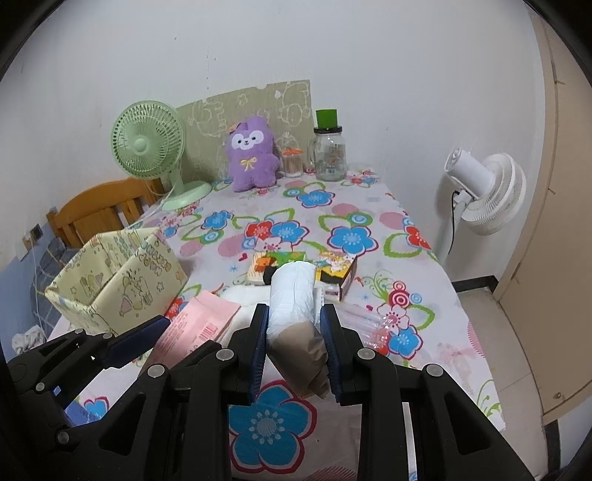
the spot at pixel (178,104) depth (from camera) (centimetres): 55
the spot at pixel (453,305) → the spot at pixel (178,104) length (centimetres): 85
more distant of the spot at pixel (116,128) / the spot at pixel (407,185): spot at pixel (407,185)
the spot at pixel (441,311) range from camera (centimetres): 23
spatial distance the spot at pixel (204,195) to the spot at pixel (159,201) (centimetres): 21
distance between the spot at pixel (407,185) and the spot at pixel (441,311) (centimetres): 61
